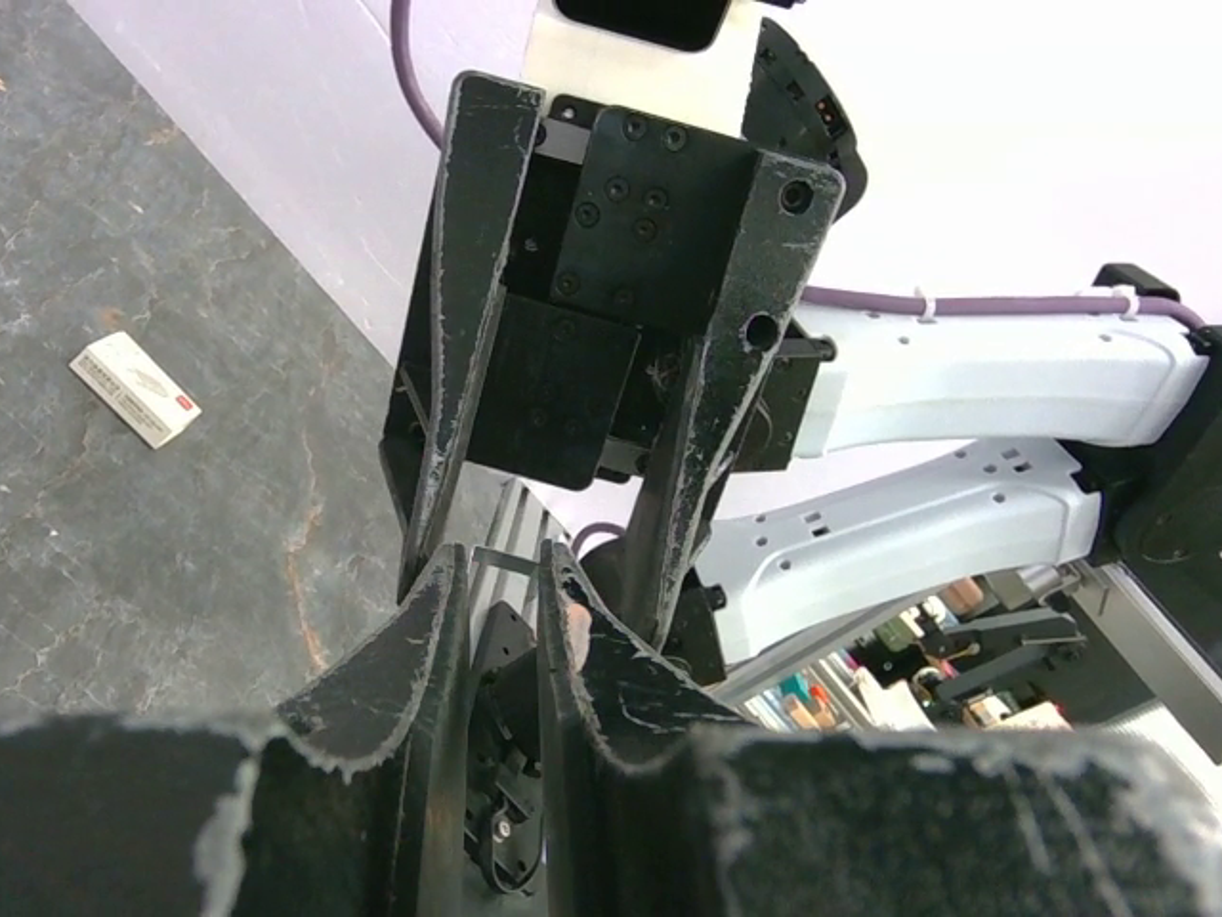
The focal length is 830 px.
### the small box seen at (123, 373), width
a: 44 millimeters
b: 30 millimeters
b

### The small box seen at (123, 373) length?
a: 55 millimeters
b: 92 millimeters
a

